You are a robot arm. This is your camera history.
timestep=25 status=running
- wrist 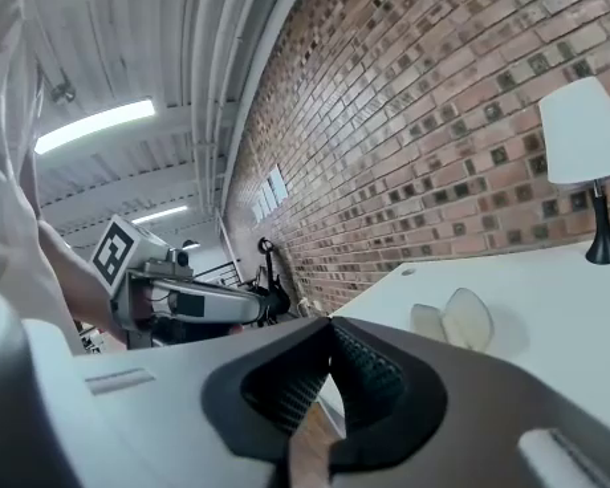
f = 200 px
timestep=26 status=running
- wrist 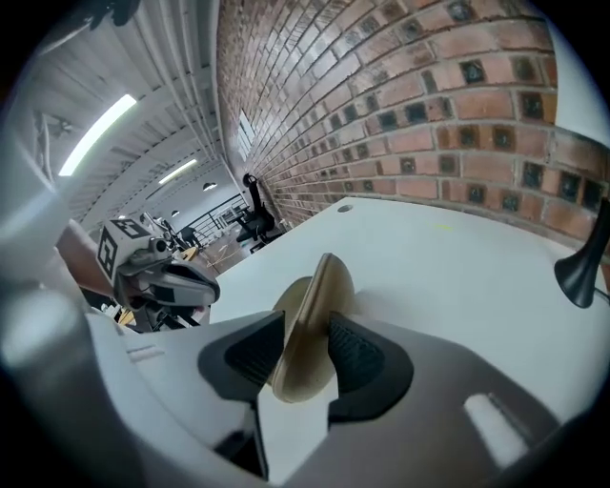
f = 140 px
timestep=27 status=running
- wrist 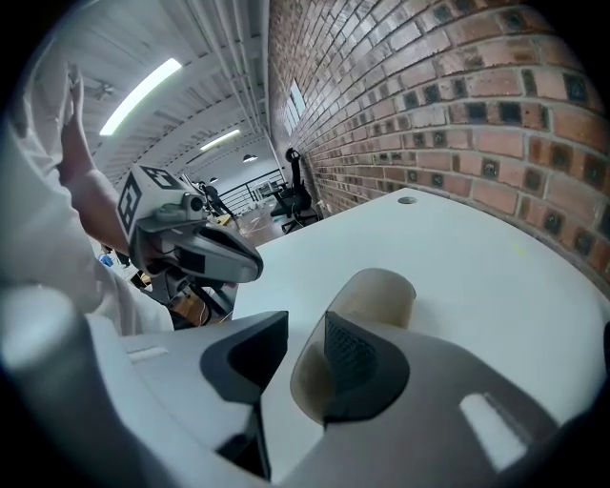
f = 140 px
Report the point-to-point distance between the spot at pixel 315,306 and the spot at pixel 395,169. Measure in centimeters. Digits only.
57
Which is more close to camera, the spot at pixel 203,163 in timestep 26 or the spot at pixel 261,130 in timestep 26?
spot at pixel 261,130 in timestep 26
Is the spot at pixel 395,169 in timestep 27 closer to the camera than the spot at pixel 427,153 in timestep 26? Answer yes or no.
No.
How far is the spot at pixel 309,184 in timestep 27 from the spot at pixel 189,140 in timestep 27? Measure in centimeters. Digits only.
377
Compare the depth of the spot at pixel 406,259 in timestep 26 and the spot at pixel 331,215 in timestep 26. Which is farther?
spot at pixel 331,215 in timestep 26
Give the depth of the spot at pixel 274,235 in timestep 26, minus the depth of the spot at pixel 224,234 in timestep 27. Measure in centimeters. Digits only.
214
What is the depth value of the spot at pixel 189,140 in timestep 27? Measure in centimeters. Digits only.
276
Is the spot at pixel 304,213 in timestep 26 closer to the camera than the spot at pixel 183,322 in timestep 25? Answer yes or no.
No.
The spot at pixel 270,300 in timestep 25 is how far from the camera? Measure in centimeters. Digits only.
208
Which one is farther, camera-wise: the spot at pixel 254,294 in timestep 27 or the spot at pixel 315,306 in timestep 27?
spot at pixel 254,294 in timestep 27
